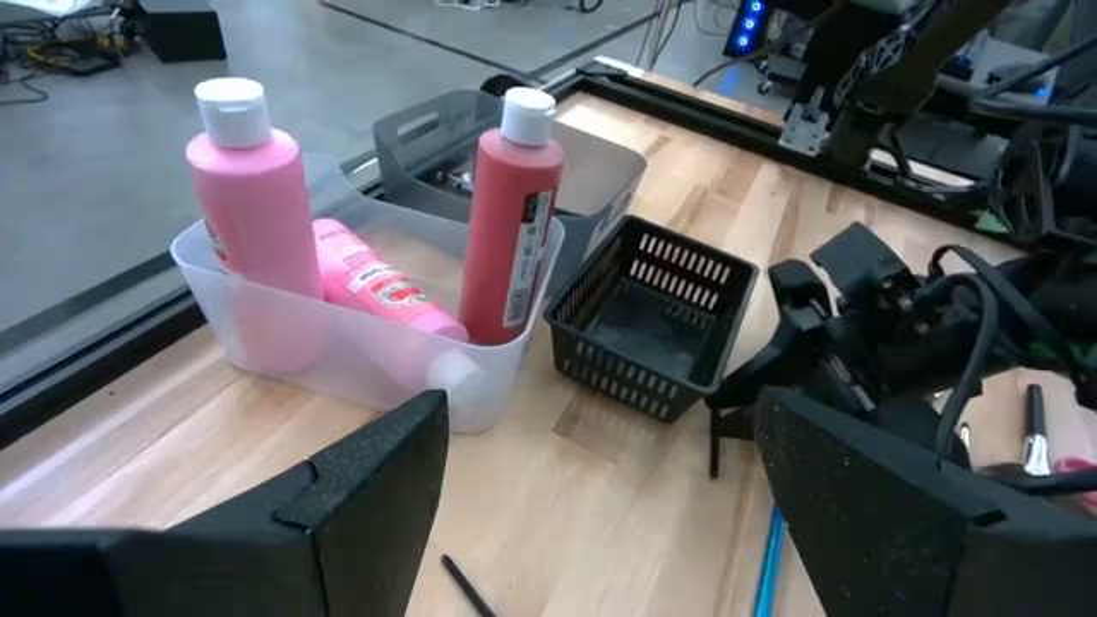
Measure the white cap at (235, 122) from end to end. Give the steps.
Actual size ~ 3.1 cm
Edge pixels: (226, 78), (241, 148)
Apparent size = sqrt((241 - 226)**2 + (148 - 78)**2) = 72 px
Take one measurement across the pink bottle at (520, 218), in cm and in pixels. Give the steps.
Actual size ~ 4.4 cm
Edge pixels: (472, 210), (547, 223)
Apparent size = sqrt((547 - 472)**2 + (223 - 210)**2) = 76 px
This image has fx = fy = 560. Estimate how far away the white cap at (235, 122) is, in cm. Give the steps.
Depth = focal length * actual size / apparent size = 560 * 3.1 / 72 = 24.1 cm
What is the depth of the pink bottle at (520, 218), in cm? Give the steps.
Depth = focal length * actual size / apparent size = 560 * 4.4 / 76 = 32.4 cm
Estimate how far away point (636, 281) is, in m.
0.46
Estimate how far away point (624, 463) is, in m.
0.33
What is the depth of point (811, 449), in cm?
8.7
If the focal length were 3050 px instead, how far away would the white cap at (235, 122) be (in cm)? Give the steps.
Depth = focal length * actual size / apparent size = 3050 * 3.1 / 72 = 131.3 cm
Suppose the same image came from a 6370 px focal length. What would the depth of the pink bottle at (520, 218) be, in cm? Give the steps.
Depth = focal length * actual size / apparent size = 6370 * 4.4 / 76 = 368.8 cm
